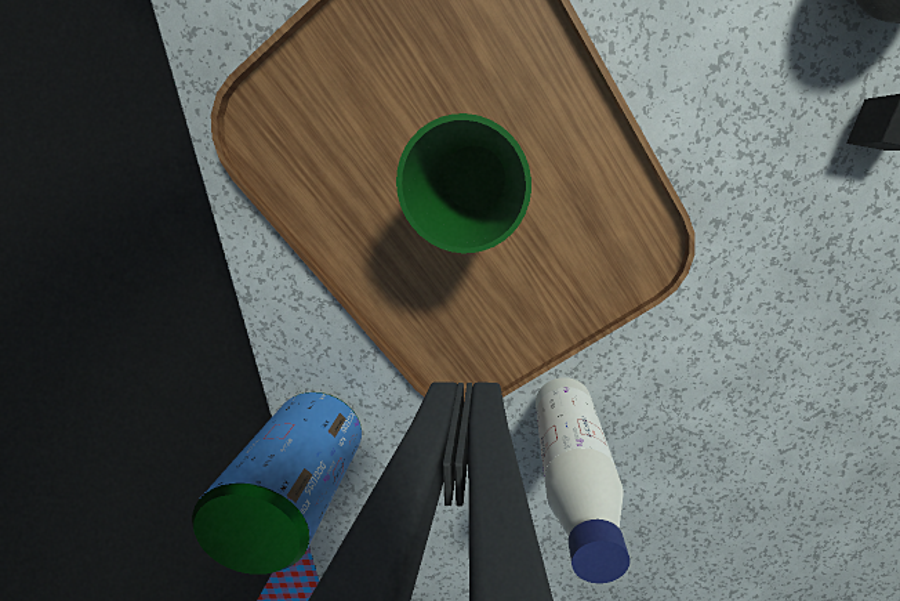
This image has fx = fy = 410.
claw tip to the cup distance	19.4 cm
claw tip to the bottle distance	14.9 cm
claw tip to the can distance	20.1 cm
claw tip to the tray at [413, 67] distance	23.3 cm
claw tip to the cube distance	31.3 cm
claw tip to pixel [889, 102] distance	31.8 cm
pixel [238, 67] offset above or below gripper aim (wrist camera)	up 12.7 cm
